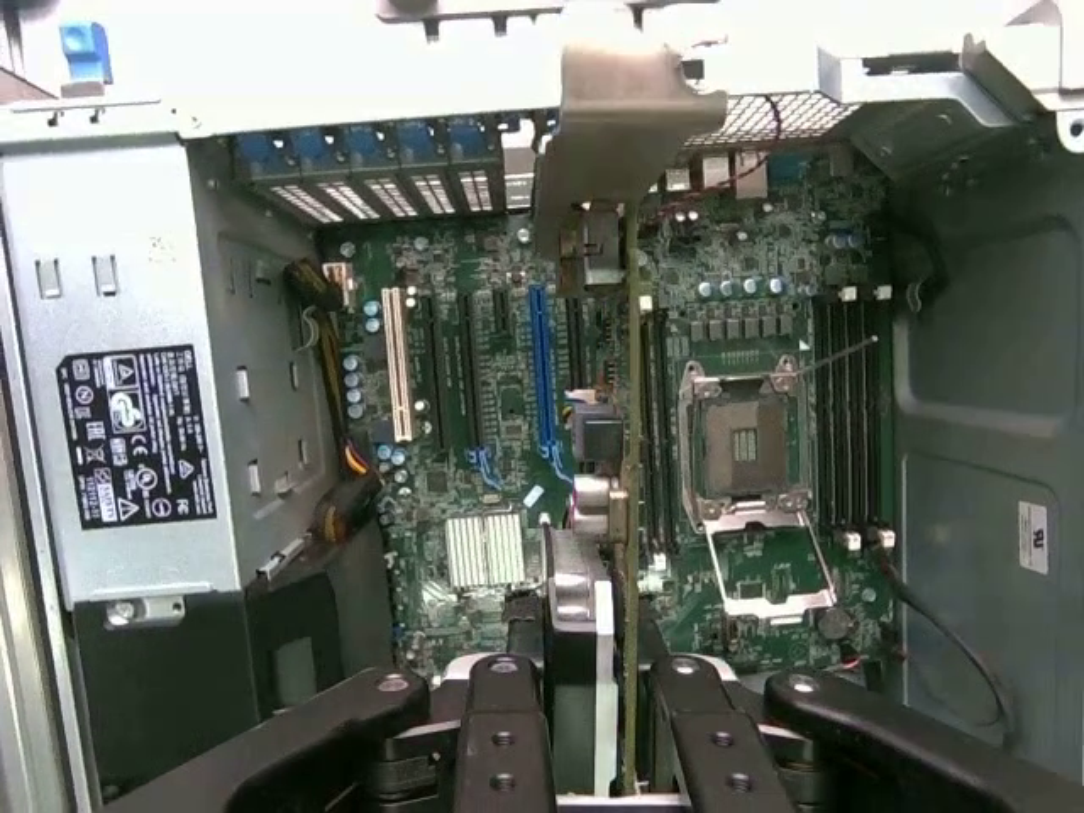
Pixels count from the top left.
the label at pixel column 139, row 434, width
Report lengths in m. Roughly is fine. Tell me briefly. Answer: Maybe 0.05 m.
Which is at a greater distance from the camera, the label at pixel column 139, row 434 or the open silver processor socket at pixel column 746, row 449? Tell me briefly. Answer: The open silver processor socket.
